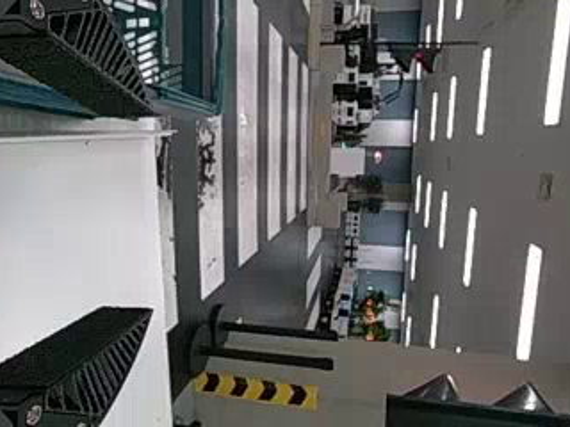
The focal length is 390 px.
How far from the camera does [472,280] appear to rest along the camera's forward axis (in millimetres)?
5839

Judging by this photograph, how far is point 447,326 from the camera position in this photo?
23.838ft

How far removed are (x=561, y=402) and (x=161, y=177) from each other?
2.666 meters

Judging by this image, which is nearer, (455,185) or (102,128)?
(102,128)

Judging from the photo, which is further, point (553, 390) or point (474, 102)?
point (474, 102)

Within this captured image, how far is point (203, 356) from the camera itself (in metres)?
2.534

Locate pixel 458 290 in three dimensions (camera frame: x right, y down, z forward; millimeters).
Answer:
(3023, 1352, 6679)

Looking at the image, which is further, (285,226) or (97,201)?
(285,226)

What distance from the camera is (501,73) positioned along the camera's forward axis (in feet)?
16.541

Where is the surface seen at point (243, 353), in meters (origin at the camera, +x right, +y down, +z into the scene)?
(-0.260, 0.872, 2.407)

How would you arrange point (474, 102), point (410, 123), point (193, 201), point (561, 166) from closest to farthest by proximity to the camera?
point (193, 201)
point (561, 166)
point (474, 102)
point (410, 123)

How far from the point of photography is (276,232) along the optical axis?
4.566 meters

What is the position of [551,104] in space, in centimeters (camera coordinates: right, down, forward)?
(246.1, -101.4, 350.9)

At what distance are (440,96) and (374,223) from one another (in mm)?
5249

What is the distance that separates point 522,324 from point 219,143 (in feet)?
11.430

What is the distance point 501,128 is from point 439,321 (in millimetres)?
4527

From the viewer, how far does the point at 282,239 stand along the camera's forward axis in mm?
4872

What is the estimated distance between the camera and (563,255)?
10.487 ft

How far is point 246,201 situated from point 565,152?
2783 millimetres

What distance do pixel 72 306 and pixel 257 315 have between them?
3596 mm

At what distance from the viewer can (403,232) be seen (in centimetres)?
1311.2

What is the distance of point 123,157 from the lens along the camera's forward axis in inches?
19.69

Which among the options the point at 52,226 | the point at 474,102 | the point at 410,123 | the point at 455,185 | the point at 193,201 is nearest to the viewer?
the point at 52,226
